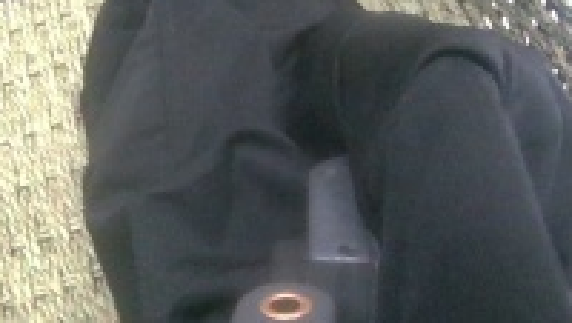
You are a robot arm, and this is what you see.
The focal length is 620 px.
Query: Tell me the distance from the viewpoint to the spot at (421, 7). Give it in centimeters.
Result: 28.3 centimeters.
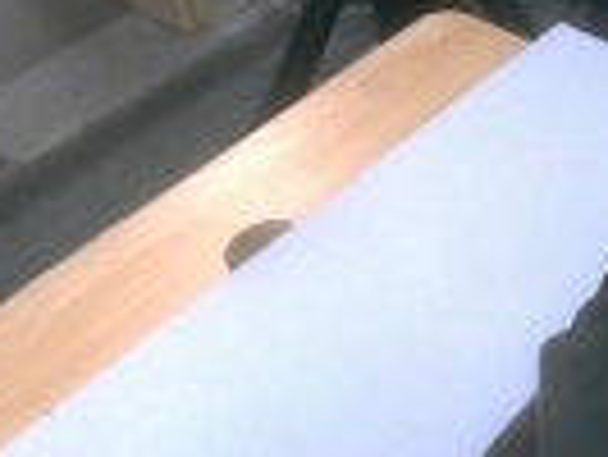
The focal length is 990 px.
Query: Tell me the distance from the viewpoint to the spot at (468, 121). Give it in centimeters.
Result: 59.8 centimeters.
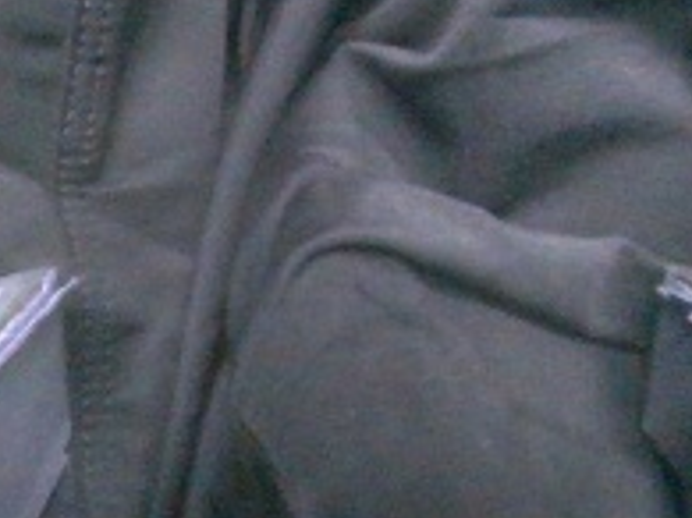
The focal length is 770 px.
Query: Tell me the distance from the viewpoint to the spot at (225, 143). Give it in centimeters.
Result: 11.9 centimeters.
